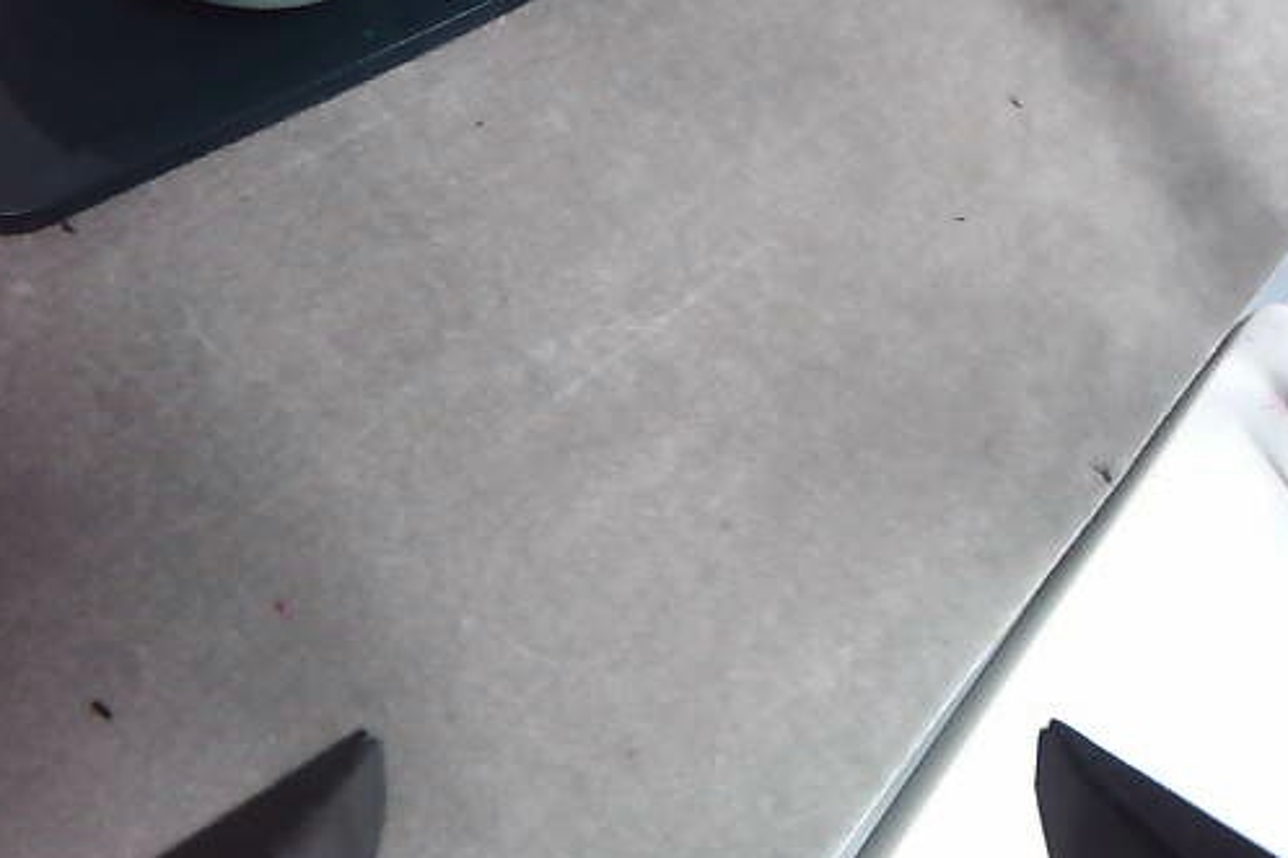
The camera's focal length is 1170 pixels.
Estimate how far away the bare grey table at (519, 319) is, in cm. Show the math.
Real span: about 25.7 cm
Endpoints: (268, 133), (973, 657)
Apparent span = sqrt((973 - 268)^2 + (657 - 133)^2) = 878 px
Distance from the camera = focal length * real span / apparent span = 1170 * 25.7 / 878 = 34.2 cm
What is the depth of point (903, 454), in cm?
38.4
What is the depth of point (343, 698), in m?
0.282
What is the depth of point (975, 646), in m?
0.368
